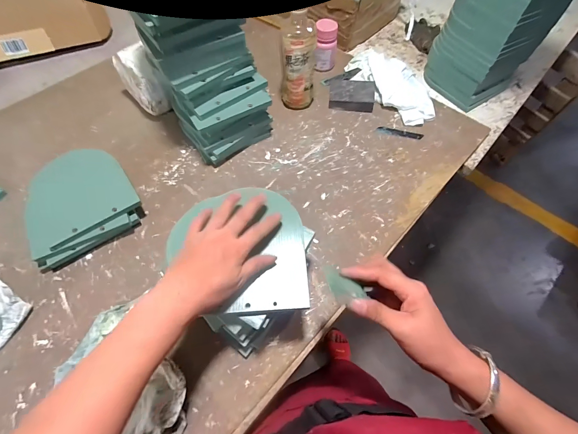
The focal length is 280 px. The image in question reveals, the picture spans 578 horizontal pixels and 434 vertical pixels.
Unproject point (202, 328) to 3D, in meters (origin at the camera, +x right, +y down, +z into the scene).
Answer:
(-0.127, 0.164, 0.416)

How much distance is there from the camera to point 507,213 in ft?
4.927

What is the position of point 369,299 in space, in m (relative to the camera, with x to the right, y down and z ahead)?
(0.084, 0.086, 0.295)

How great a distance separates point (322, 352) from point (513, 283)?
0.927m

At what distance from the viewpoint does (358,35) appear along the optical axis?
77.4 cm

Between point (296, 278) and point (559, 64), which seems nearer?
point (296, 278)

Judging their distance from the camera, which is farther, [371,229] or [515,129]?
[515,129]

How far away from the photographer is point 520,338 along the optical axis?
47.08 inches

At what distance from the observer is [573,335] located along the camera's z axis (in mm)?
1208

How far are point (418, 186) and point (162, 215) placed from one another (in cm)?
49.1

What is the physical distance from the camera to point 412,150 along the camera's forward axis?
59.4cm

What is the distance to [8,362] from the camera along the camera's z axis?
0.407 meters

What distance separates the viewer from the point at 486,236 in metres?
1.603

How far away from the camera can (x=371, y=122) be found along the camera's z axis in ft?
2.090

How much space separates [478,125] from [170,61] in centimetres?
64.8

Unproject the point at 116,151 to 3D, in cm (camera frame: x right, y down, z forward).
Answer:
(-36.0, -13.5, 58.7)

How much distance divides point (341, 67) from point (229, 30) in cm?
36.9

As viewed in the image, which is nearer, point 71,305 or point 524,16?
point 71,305

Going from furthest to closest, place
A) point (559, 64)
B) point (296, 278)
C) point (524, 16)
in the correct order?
point (559, 64), point (524, 16), point (296, 278)

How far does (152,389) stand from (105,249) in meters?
0.261

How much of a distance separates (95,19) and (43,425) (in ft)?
3.058

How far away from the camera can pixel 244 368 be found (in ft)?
1.310

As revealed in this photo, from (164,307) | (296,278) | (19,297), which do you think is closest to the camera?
(164,307)
